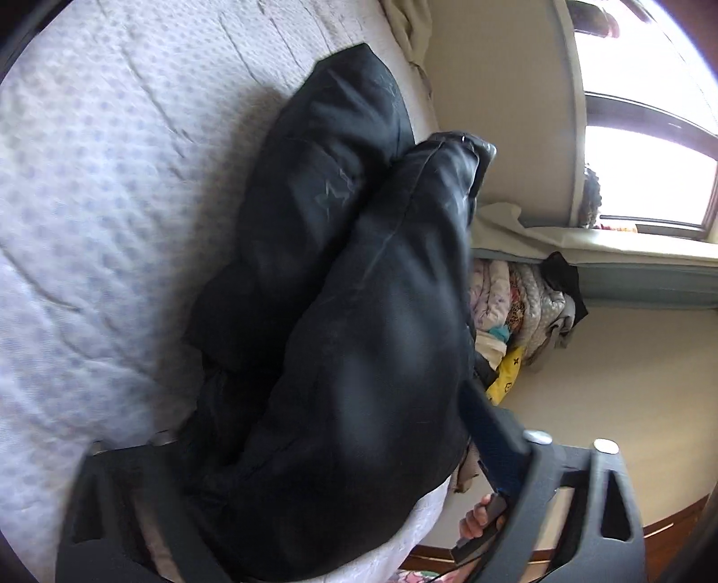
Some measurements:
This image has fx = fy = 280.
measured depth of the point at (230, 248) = 10.3 cm
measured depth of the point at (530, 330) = 86.7 cm
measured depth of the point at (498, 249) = 85.8 cm
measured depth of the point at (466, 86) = 57.4 cm
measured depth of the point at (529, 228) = 85.8 cm
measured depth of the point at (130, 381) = 6.1 cm
